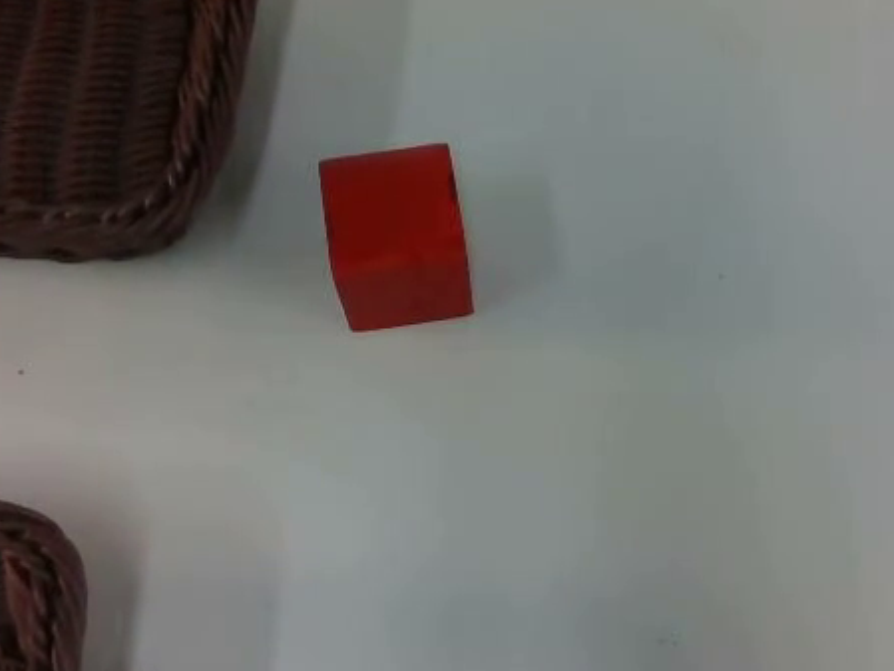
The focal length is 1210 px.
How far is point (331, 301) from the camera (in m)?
0.484
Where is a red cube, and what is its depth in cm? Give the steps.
Pixel: (397, 239)
Edge pixels: (383, 152), (408, 326)
Span in pixels = sqrt((408 - 383)**2 + (326 - 152)**2) = 176 px
Physical span ~ 6.6 cm
Distance = focal length * physical span / span in pixels = 1210 * 6.6 / 176 = 45.4 cm
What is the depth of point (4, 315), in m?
0.486
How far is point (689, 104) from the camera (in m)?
0.513
